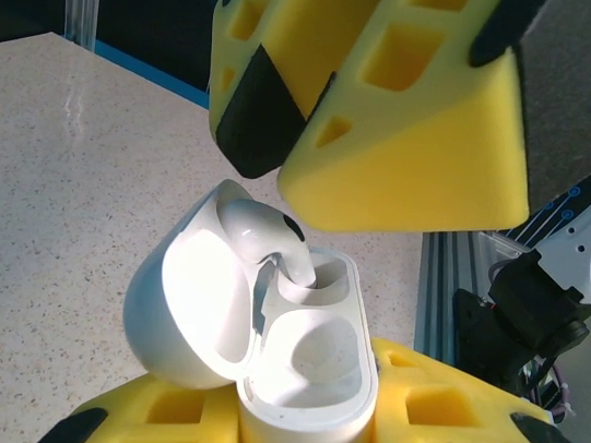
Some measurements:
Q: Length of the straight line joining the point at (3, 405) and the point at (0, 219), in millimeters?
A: About 185 mm
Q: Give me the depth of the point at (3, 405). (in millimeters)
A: About 292 mm
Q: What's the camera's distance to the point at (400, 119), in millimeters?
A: About 57 mm
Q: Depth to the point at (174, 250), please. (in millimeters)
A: About 65 mm
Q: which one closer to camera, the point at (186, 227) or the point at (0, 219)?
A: The point at (186, 227)
